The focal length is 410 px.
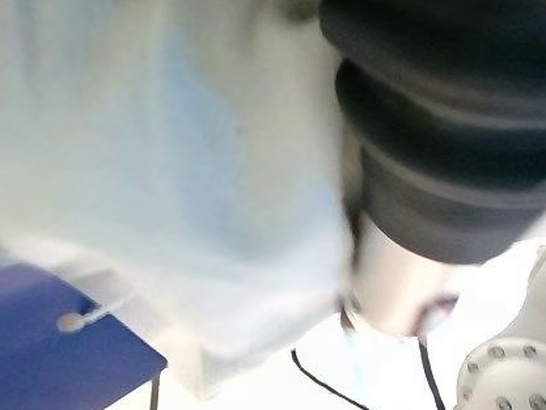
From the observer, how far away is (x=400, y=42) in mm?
57

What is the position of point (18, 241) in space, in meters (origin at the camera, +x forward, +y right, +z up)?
(0.127, -0.081, -0.012)

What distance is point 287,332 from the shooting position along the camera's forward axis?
137 millimetres

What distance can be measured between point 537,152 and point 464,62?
2.6 centimetres

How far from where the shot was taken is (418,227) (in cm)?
9.8

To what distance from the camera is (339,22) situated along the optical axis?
0.063 m

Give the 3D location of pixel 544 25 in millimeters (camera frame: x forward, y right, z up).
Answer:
(52, 33, 22)

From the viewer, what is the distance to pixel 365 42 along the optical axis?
60 millimetres

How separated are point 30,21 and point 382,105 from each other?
0.088m

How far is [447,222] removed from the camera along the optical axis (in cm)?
9.4

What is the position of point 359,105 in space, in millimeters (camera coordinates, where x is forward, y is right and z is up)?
(77, 16, 19)

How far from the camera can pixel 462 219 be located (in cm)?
9.2

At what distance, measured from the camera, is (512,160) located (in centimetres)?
6.9

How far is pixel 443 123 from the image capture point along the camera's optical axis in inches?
2.66
